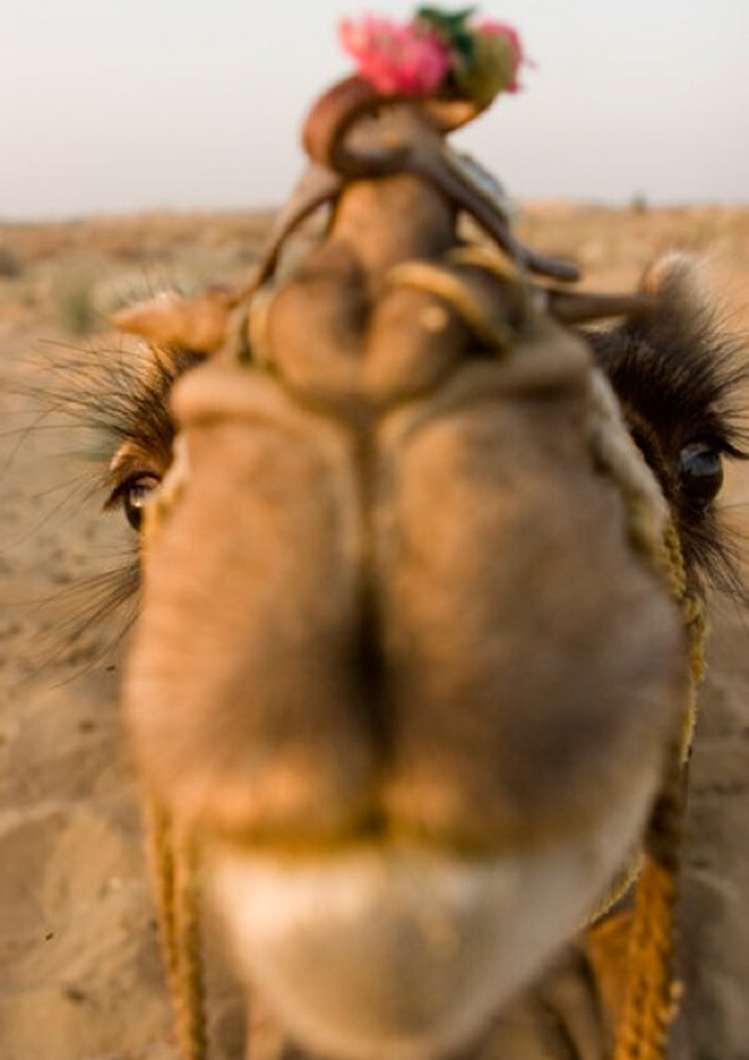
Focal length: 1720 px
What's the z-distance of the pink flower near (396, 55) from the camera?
Roughly 119.4cm from the viewpoint.
